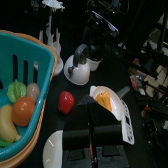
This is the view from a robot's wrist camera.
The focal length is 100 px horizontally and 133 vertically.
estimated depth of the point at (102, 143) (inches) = 2.7
